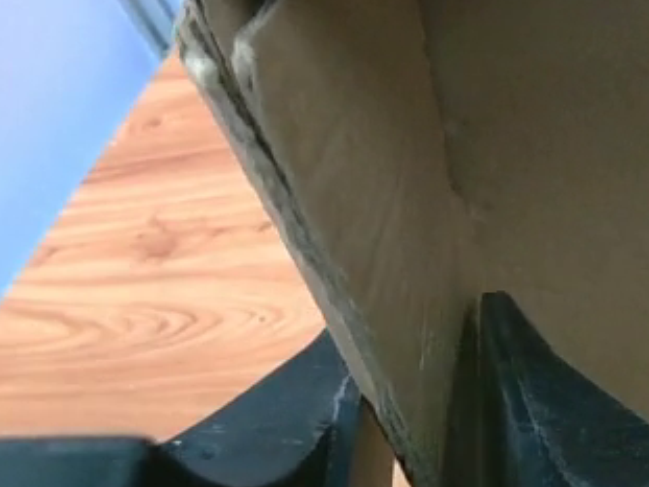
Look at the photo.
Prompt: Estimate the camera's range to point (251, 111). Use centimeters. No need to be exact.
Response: Its depth is about 8 cm.

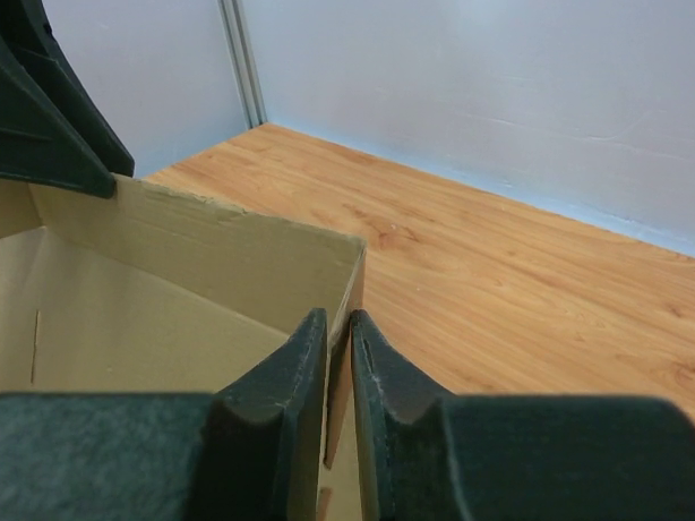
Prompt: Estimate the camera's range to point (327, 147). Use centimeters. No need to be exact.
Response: Its depth is about 73 cm.

